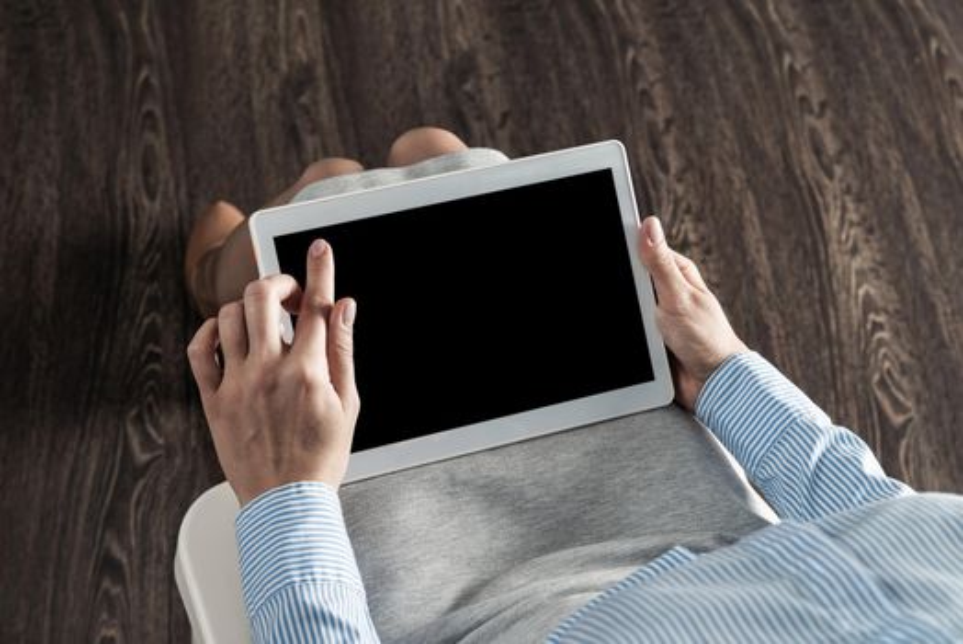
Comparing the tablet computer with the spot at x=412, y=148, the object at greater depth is the spot at x=412, y=148.
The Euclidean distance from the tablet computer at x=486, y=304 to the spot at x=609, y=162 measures 11.8 cm.
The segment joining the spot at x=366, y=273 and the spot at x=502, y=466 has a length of 14.7 cm.
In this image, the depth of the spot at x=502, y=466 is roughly 100.3 cm.
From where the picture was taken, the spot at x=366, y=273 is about 99.7 cm away.
